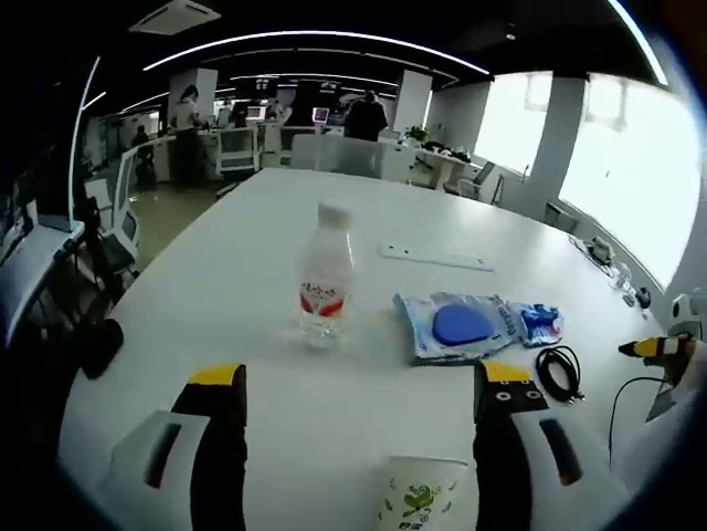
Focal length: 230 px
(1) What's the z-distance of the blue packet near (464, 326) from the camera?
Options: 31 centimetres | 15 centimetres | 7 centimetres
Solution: 31 centimetres
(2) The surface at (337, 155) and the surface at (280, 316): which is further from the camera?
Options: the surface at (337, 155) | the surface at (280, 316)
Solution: the surface at (337, 155)
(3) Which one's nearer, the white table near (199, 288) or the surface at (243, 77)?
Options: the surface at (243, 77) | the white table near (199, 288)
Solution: the white table near (199, 288)
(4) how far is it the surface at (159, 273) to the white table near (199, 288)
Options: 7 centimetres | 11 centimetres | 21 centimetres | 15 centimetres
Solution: 11 centimetres
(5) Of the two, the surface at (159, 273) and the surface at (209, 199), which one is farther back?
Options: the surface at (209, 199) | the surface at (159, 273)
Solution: the surface at (209, 199)
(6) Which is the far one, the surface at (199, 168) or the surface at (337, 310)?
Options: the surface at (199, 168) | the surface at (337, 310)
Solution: the surface at (199, 168)
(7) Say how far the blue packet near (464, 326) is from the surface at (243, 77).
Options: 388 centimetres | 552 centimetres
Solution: 388 centimetres
